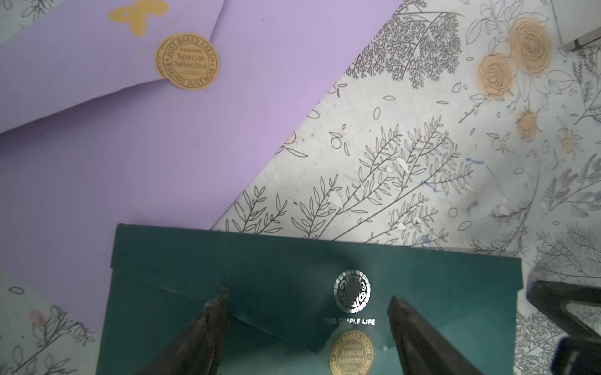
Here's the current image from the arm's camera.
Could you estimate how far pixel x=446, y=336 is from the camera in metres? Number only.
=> 0.120
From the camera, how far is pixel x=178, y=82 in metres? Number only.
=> 0.100
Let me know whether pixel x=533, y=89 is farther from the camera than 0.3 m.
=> no
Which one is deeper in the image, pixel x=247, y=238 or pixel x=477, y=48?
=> pixel x=477, y=48
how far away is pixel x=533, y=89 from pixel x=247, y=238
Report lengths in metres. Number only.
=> 0.207
